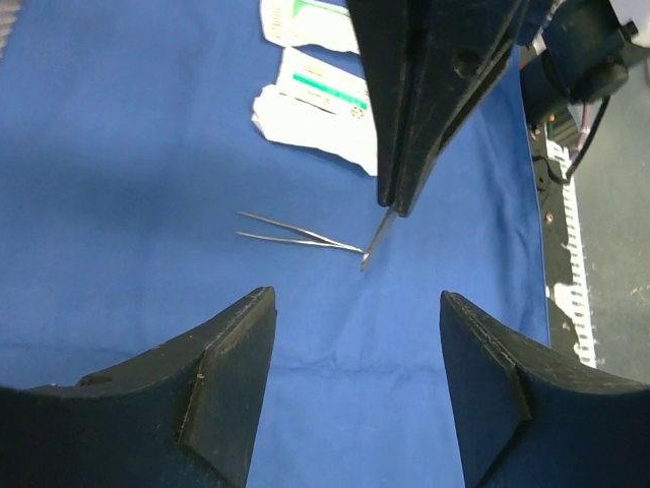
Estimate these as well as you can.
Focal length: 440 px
### Estimate the distance between the camera and the surface at (463, 22). Measure in centimetres.
11.3 cm from the camera.

### How far does the surface at (186, 357) lie from the point of view of this shot, in centimetres?
Roughly 9.0 cm from the viewpoint.

### Quick one: the surface at (266, 303) or the surface at (516, 282), which is farther out from the camera?
The surface at (516, 282) is deeper.

### How far does the surface at (382, 203) lie from the point of view of this shot, in centimetres?
I'd estimate 18.5 cm.

### Where along the depth axis is the surface at (116, 266), counting from the camera, in centimetres?
28.3 cm from the camera.

